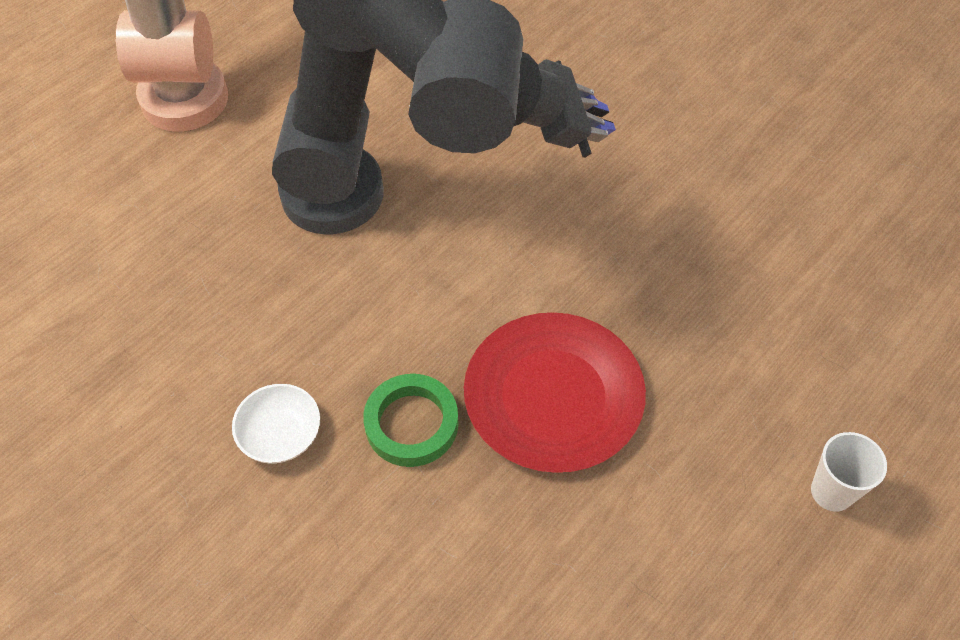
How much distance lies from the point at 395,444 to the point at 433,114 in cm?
38.0

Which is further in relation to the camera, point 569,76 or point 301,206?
point 301,206

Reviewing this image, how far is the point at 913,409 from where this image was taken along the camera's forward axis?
1186mm

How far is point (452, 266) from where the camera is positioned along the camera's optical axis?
130.5cm

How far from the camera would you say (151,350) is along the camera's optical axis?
4.070 feet

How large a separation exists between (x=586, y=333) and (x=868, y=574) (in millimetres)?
414

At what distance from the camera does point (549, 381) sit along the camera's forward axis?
3.958ft

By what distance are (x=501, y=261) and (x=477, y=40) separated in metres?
0.389

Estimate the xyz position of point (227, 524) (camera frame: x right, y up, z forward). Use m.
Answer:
(-0.281, -0.228, 1.117)

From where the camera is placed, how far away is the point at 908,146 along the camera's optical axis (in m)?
1.408

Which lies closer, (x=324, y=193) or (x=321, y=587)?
(x=321, y=587)

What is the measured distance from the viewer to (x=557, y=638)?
104.6cm

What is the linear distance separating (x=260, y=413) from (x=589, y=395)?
1.281 feet

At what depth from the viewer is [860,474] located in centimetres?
110.6

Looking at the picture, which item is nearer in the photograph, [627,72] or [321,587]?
[321,587]

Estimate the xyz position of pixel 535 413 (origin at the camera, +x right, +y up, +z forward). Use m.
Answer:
(0.065, -0.110, 1.184)

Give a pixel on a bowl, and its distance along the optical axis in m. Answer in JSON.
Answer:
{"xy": [276, 423], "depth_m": 1.180}

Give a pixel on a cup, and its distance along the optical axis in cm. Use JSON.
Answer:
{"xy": [848, 467], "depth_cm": 111.8}

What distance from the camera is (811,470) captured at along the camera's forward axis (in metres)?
1.145
